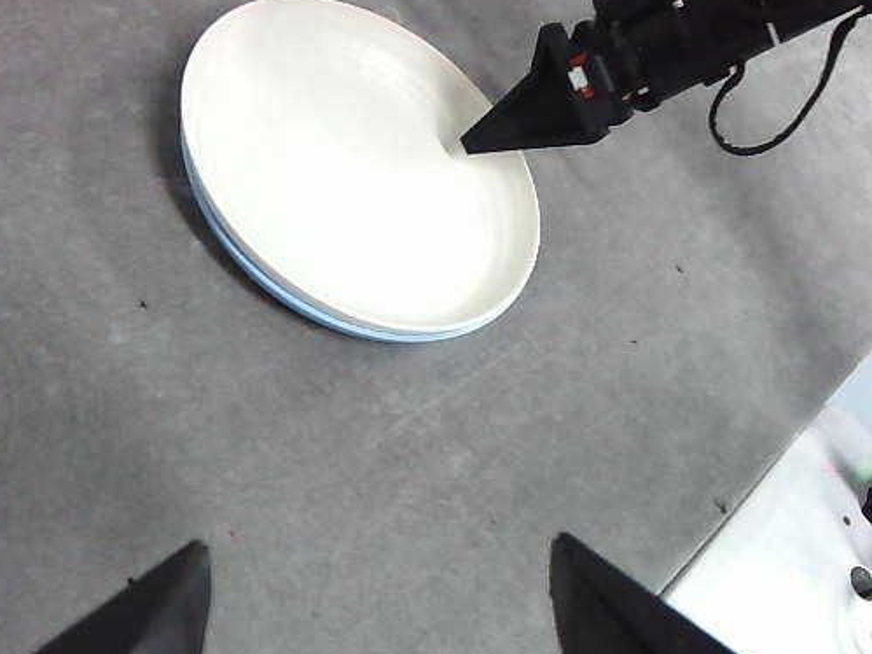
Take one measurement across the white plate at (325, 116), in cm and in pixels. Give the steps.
Physical size ≈ 21.1 cm
Edge pixels: (214, 24), (501, 311)
Size in pixels = √((501 - 214)² + (311 - 24)²) = 406 px
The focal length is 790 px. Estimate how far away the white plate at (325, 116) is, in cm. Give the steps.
Depth = focal length · physical size / size in pixels = 790 · 21.1 / 406 = 41.1 cm
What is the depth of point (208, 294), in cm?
37.5
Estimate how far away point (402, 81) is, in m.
0.486
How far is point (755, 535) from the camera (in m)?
0.458
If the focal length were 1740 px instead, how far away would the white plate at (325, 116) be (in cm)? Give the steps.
Depth = focal length · physical size / size in pixels = 1740 · 21.1 / 406 = 90.4 cm
